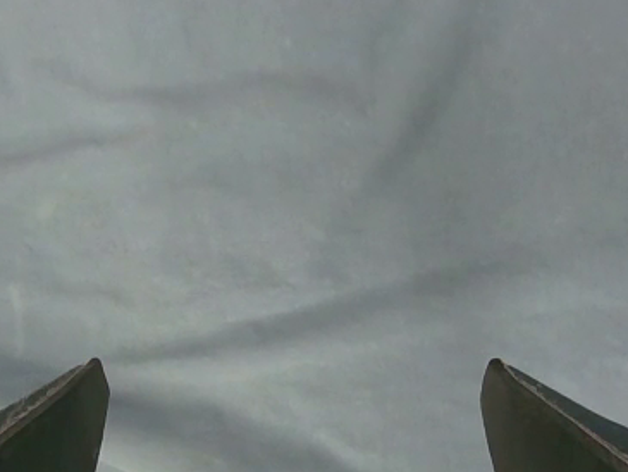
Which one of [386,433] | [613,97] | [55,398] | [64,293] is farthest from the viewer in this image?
[64,293]

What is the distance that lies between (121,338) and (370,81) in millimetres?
156

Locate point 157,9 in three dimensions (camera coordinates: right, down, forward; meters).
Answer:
(-0.065, -0.094, 0.285)

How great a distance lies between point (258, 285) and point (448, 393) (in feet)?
0.295

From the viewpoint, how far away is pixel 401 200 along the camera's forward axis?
0.879 ft

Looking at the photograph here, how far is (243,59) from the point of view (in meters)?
0.278

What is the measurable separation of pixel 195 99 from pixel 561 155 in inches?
5.79

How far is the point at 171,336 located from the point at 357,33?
0.149 m

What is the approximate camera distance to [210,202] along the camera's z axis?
28.6cm

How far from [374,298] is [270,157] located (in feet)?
0.234

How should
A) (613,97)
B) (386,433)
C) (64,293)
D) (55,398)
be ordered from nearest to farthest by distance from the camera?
(55,398), (613,97), (386,433), (64,293)

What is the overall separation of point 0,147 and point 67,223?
47 millimetres

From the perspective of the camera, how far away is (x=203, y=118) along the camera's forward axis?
0.931ft

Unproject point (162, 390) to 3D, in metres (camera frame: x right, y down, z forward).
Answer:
(-0.068, 0.069, 0.298)

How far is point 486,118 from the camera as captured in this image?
25.9 centimetres

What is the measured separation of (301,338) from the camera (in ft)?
0.923

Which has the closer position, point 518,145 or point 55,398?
point 55,398

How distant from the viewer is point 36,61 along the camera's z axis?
0.982ft

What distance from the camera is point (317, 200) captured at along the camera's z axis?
10.85 inches

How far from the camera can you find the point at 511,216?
259 millimetres

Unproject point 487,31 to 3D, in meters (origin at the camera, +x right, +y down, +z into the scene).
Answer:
(0.064, -0.075, 0.257)

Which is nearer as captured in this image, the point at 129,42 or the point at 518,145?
the point at 518,145
